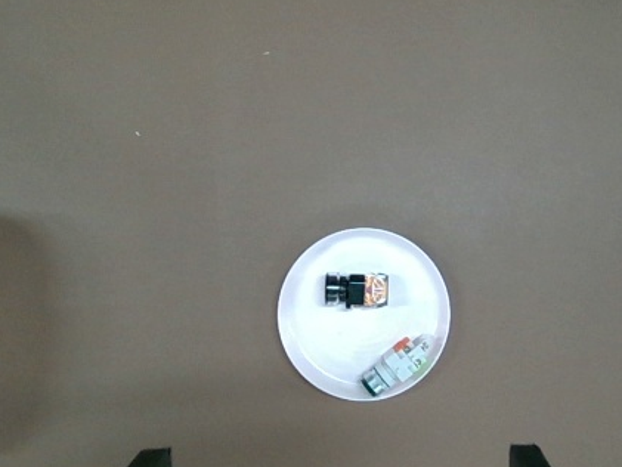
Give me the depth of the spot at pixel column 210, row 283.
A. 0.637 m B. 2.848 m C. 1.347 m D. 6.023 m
A
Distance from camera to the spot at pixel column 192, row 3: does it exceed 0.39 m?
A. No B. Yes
B
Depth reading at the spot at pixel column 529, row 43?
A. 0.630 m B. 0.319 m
A
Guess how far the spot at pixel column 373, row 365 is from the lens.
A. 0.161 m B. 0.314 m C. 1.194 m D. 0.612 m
D
